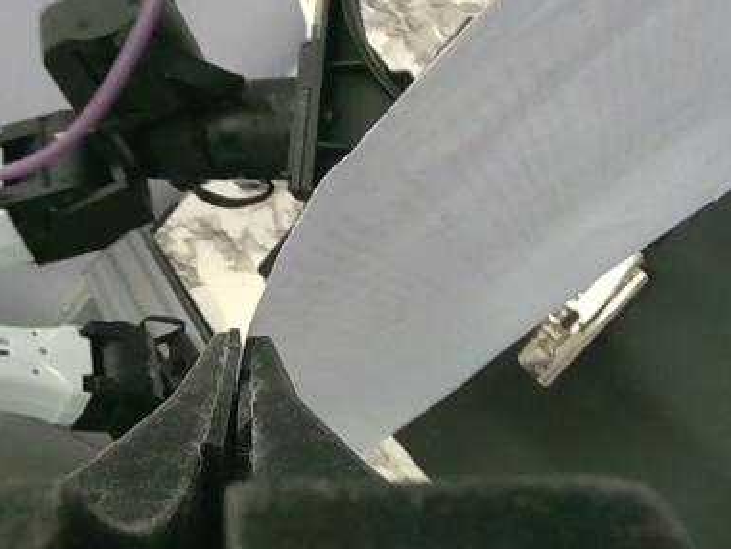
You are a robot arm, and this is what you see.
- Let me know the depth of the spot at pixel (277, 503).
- 3.3 centimeters
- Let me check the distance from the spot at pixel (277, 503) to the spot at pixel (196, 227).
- 78.5 centimeters
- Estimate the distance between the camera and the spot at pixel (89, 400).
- 55.7 centimeters
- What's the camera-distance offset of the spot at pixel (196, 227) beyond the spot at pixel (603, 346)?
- 27.7 centimeters
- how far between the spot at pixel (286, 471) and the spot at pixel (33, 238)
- 38.2 centimeters
